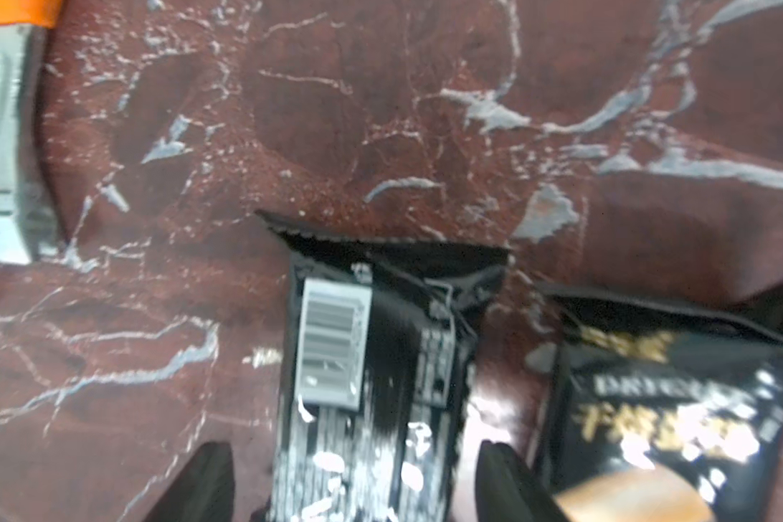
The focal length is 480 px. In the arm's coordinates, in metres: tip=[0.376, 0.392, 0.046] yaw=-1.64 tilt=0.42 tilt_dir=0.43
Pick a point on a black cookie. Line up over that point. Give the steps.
Black cookie: at (368, 401)
Going straight down, the gripper lands at: (367, 424)
Error right in the picture ≈ 0.000 m
Error up in the picture ≈ 0.006 m
Picture right, in the arm's axes = (cos(yaw), sin(yaw)) = (cos(-1.64), sin(-1.64)) = (-0.069, -0.998)
Picture up, in the arm's axes = (-sin(yaw), cos(yaw)) = (0.998, -0.069)
Move = error right × picture right + error up × picture up = 0.000 × (-0.069, -0.998) + 0.006 × (0.998, -0.069) = (0.006, 0.000) m
New position = tip + move = (0.376, 0.392) + (0.006, 0.000) = (0.382, 0.392) m
Length of the move = √(0.006² + 0.000²) = 0.006 m
Lined up to begin with (within 0.02 m)? 0.006 < 0.02, so yes
